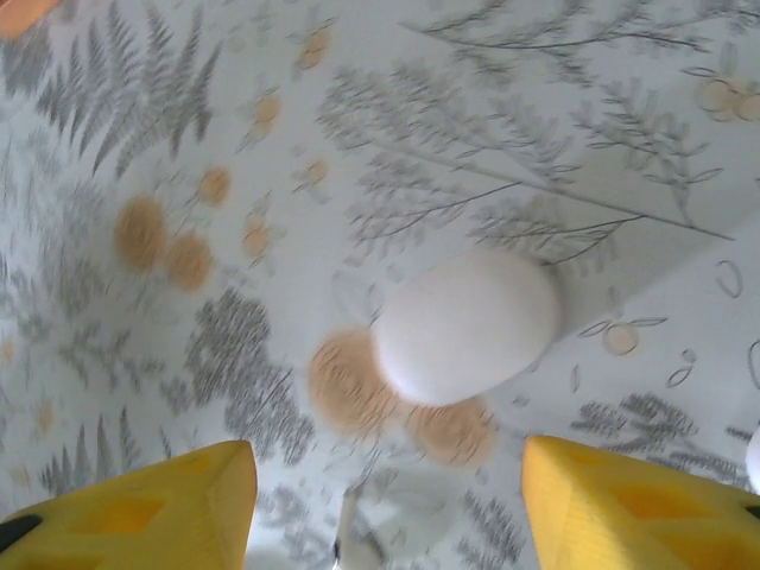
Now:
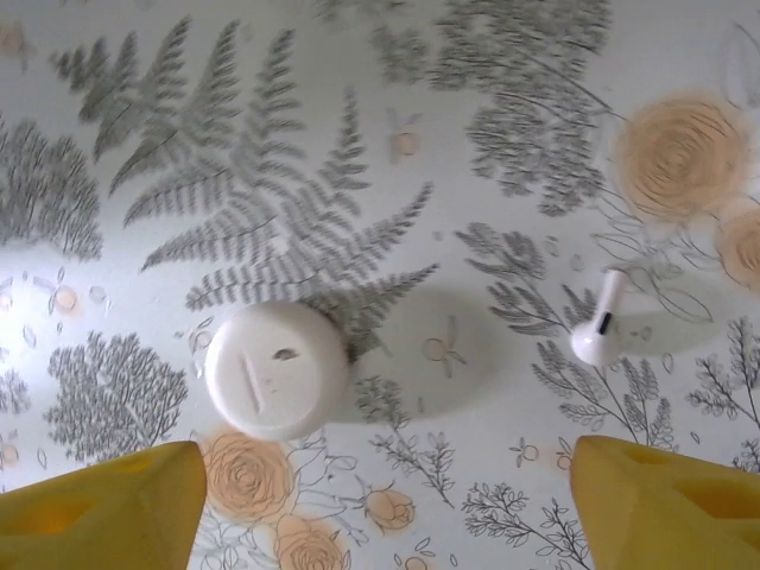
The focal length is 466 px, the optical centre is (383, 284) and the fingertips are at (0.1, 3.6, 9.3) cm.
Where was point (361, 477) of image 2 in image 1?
out of view
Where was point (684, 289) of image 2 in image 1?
[406, 487]
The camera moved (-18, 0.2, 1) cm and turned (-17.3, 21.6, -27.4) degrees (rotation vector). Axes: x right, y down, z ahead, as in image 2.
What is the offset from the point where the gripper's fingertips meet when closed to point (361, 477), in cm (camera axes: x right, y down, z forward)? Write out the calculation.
Same point in image 1: out of view, so can't triangulate
Depth by eye ≈ 17.7 cm
Right of the camera = (x − centre x) × depth / focal length = (361 − 383) × 17.7 / 466 = -0.8 cm
Down from the camera = (y − centre y) × depth / focal length = (477 − 284) × 17.7 / 466 = 7.3 cm
From the fingertips = (right, down, depth) − fingertips = (-0.8, 7.3, 17.7) − (0.1, 3.6, 9.3) = (-0.9, 3.7, 8.4) cm
Would closing now pinch that exact spot? no
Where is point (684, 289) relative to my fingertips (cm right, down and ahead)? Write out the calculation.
Same point in image 1: (406, 487)
Lens distortion: small
Corrected for the turn = (406, 487) rotated by (17.3, -21.6, 27.4) degrees = (169, 294)
Parallax in x = 169 − 684 = -515 px
Pixels from centre = 169 − 383 = -214 px
Depth = (focal length × move right − pixels from centre × move ahead) / parallax = (466 × (-18) − (-214) × 1) / (-515) = (-8388 − (-214)) / (-515) = -8174 / (-515) = 15.9 cm
Right of the camera = (x − centre x) × depth / focal length = (684 − 383) × 15.9 / 466 = 10.3 cm
Down from the camera = (y − centre y) × depth / focal length = (289 − 284) × 15.9 / 466 = 0.2 cm
From the fingertips = (right, down, depth) − fingertips = (10.3, 0.2, 15.9) − (0.1, 3.6, 9.3) = (10.2, -3.4, 6.6) cm
Would closing now pinch that exact spot? no
